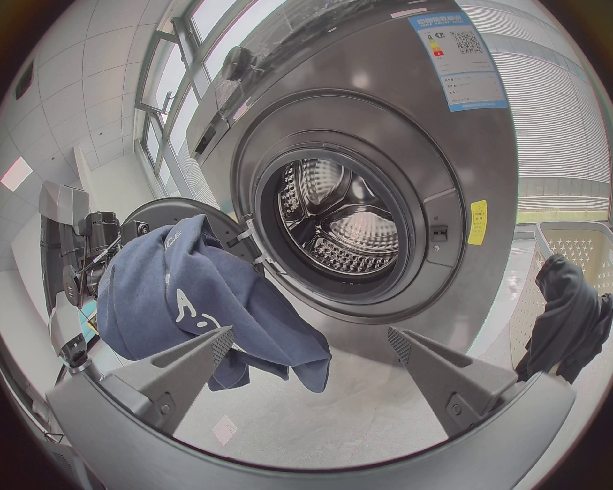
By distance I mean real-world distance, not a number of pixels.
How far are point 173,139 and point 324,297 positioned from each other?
2906mm

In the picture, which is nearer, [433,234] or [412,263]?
[433,234]

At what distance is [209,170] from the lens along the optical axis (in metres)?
0.362

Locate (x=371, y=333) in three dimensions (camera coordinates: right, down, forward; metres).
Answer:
(0.158, 0.220, 0.363)

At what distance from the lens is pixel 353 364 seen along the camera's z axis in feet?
1.551

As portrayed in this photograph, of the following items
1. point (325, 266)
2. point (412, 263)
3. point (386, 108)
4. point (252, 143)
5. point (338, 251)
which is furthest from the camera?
point (338, 251)

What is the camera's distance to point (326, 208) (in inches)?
23.63

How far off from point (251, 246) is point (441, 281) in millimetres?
399

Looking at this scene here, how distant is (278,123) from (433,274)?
31.8 cm

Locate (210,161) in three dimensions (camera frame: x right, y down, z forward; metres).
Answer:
(-0.233, -0.200, 0.339)

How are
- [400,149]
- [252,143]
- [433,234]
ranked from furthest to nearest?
[252,143] → [433,234] → [400,149]

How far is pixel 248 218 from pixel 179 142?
2426 millimetres

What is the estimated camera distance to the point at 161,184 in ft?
8.705

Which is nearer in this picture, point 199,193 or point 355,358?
point 355,358

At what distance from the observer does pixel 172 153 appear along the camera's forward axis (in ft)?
6.177

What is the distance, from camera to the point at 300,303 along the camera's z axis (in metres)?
0.480

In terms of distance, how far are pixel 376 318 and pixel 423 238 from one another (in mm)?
214

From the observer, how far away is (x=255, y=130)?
23.4 centimetres

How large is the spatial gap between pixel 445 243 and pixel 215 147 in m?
0.449

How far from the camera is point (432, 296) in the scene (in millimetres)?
219

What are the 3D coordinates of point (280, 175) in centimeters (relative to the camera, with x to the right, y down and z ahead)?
(-5.6, -14.4, 32.9)

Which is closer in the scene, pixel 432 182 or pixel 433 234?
pixel 432 182

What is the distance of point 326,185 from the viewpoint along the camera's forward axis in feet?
1.814
